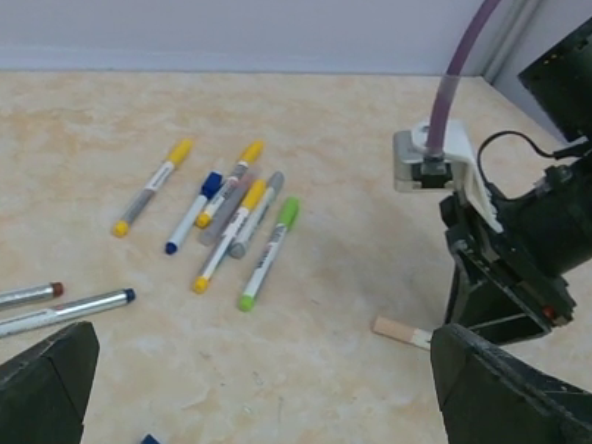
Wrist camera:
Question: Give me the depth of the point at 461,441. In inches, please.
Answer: 4.9

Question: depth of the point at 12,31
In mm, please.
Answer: 569

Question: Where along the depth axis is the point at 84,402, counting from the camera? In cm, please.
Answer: 13.4

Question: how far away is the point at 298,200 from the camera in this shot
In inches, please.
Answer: 21.2

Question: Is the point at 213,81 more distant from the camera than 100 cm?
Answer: No

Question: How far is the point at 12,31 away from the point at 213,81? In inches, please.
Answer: 8.4

